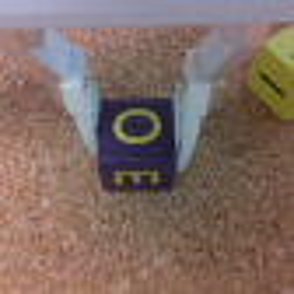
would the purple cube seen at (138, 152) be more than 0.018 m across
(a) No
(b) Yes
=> (b) Yes
